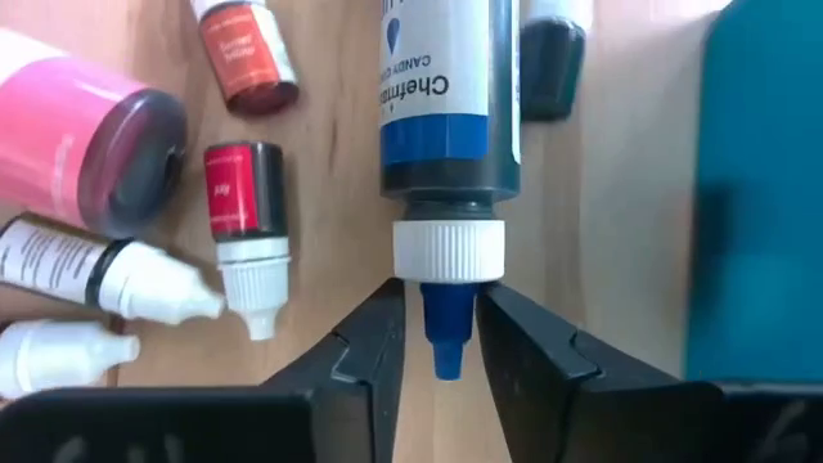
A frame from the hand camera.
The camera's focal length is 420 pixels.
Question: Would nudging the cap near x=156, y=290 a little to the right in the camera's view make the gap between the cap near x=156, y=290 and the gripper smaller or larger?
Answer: Smaller.

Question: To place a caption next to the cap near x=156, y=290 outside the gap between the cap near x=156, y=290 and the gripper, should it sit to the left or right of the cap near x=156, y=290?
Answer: Left.

